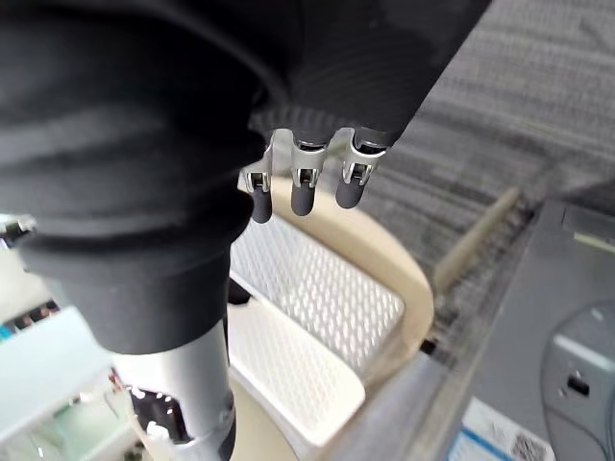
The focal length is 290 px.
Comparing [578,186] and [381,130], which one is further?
[578,186]

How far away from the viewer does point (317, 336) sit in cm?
30.7

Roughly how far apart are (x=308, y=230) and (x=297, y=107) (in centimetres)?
34.8

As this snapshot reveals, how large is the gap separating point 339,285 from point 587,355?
271 millimetres

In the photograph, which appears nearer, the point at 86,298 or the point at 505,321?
the point at 86,298

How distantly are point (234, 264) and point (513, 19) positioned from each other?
0.60 meters

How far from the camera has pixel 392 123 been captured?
0.258ft

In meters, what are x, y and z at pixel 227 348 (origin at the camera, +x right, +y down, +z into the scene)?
(-0.020, 0.029, 0.079)

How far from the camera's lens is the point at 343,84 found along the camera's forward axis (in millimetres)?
66

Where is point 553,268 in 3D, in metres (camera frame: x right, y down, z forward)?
(0.348, 0.036, 0.394)

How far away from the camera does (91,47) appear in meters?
0.04

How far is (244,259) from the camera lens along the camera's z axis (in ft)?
1.21

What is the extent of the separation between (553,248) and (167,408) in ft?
1.79

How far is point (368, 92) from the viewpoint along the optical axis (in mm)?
68

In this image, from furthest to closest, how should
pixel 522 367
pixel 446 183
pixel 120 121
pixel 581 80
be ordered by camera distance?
pixel 446 183 → pixel 581 80 → pixel 522 367 → pixel 120 121

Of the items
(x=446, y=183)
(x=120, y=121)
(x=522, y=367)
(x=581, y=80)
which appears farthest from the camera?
(x=446, y=183)

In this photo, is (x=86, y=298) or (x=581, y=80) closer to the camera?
(x=86, y=298)

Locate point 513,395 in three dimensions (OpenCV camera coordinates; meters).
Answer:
(0.198, 0.141, 0.264)

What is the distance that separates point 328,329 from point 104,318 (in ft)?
0.92

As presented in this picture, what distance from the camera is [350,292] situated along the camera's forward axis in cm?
35.7

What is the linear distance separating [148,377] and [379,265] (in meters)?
0.33

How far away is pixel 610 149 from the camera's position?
0.47 metres

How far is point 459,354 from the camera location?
29.1 cm
